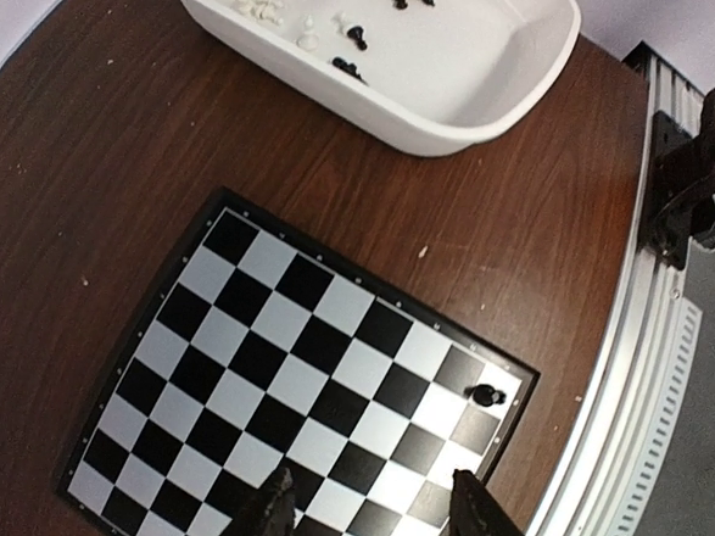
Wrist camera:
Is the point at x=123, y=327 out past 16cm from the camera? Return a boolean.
True
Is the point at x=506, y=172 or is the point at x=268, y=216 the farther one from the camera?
point at x=506, y=172
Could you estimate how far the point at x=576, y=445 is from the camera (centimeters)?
29.2
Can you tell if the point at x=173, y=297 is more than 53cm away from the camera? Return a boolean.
False
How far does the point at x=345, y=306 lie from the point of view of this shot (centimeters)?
28.2
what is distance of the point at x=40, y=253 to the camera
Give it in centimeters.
28.0
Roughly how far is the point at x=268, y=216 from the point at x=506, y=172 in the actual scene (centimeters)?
20.6
